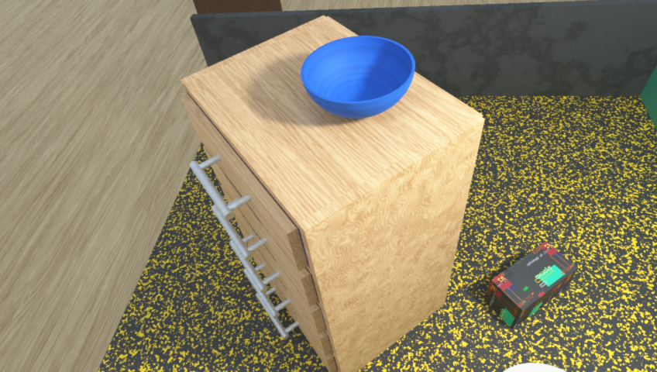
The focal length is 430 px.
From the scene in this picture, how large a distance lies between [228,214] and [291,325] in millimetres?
347

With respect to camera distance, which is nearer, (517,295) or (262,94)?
(262,94)

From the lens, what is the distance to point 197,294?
0.860 m

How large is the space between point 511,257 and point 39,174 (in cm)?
254.3

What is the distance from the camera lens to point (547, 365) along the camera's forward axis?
27.26 inches

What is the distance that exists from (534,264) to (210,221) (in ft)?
2.176

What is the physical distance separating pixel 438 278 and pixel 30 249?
2.138 metres

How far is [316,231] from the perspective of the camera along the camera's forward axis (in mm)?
400

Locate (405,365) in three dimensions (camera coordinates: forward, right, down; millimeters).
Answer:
(732, 130, 302)

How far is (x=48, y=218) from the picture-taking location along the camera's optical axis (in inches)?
86.84

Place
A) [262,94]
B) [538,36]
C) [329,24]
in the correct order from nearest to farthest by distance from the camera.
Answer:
[262,94]
[329,24]
[538,36]

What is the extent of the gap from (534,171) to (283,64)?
0.671 m

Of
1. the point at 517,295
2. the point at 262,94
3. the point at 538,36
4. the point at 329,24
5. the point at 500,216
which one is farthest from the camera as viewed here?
the point at 538,36

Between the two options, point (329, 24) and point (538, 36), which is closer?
point (329, 24)

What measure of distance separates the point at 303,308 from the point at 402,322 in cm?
20.9

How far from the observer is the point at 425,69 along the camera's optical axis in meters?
1.114

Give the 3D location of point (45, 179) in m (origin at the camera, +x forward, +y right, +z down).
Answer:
(2.400, -1.565, -0.036)

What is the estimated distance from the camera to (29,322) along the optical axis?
6.023 ft

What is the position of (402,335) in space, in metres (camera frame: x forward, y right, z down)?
(0.758, 0.129, 0.260)

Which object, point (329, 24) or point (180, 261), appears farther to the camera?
point (180, 261)

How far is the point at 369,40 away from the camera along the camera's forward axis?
50.4 cm

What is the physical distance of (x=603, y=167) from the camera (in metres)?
0.957

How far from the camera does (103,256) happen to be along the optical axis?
2015 mm
